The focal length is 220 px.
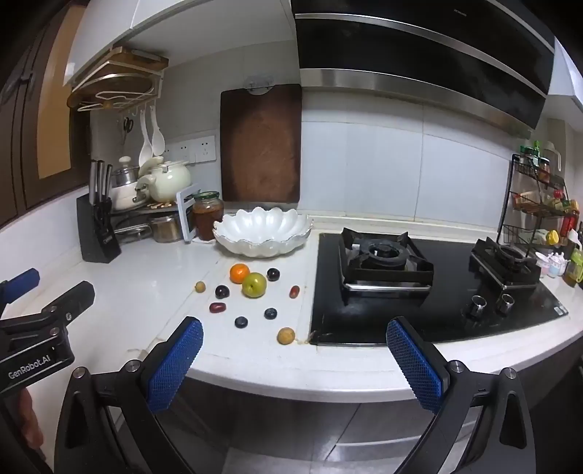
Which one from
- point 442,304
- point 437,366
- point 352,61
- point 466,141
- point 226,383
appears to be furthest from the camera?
point 466,141

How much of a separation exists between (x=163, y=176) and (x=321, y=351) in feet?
2.193

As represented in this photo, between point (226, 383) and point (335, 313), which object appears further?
point (335, 313)

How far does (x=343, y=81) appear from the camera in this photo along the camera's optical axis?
472 millimetres

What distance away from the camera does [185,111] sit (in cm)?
64.0

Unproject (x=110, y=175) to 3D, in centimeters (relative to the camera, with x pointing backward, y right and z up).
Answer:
(-48.8, -56.3, 23.1)

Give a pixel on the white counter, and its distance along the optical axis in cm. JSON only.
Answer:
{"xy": [146, 277], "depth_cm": 48.9}

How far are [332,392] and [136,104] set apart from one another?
1006 millimetres

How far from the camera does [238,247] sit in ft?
1.741

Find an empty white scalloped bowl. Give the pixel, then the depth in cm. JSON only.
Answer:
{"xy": [262, 230], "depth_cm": 72.4}

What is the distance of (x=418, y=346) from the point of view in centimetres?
7.9

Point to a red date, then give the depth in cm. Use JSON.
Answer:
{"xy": [218, 307], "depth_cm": 39.0}

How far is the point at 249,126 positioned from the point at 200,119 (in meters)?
0.207

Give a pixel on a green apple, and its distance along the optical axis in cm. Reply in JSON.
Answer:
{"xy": [254, 284], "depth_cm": 41.7}

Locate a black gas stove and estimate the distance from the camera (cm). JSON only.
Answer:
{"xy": [419, 277], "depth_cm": 42.1}

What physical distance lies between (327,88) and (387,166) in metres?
0.322

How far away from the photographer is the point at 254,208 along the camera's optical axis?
0.783 metres

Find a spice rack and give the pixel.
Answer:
(539, 197)

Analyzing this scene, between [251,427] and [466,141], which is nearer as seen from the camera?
[251,427]

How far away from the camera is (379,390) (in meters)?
0.246

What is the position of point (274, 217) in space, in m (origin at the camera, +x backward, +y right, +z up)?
(-0.748, -0.065, 0.113)

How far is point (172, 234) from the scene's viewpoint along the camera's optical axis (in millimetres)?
674

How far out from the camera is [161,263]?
1.821 ft
